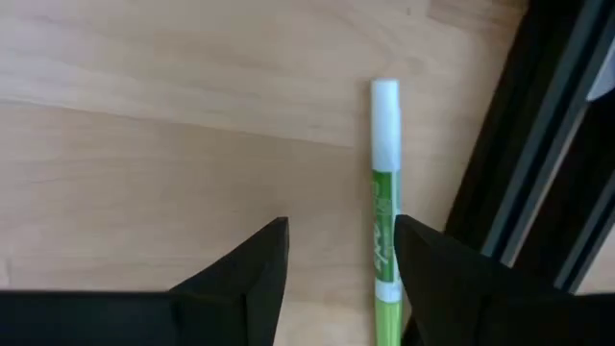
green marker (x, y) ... x=384, y=193
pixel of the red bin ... No red bin in view
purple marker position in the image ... No purple marker in this image
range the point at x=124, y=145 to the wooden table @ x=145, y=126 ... 0.9 centimetres
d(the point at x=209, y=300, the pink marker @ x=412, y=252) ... Not found
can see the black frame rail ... Yep
